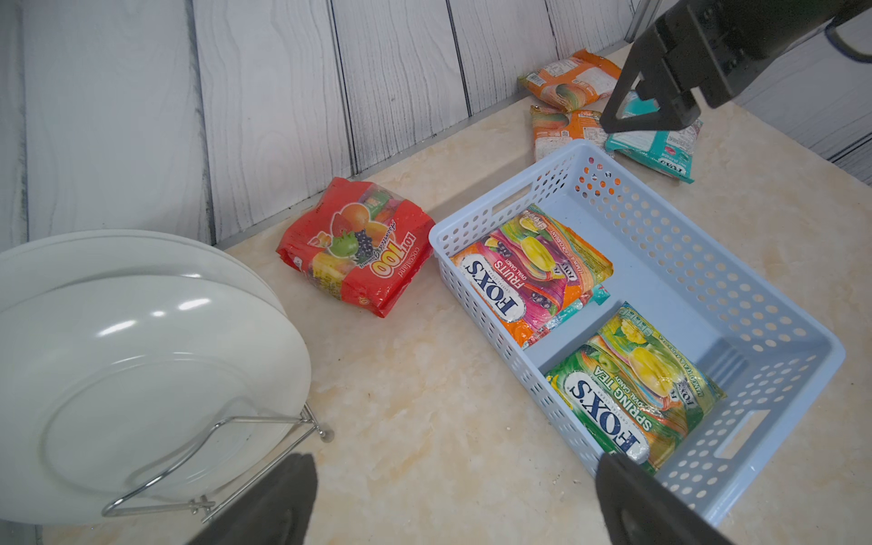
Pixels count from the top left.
Q1. If this image were displayed mirrored, would the part of the basket located at (740, 330) show up on the right or left half?
(A) right
(B) left
A1. B

Q2. Suppose someone pokes the basket located at (740, 330) so it slides right in the picture; does it go toward the centre or away from the centre of the frame?
(A) toward the centre
(B) away from the centre
A2. B

Q3. If only the right half of the picture were kept, would the part of the white plate located at (134, 358) be cropped out?
(A) yes
(B) no
A3. A

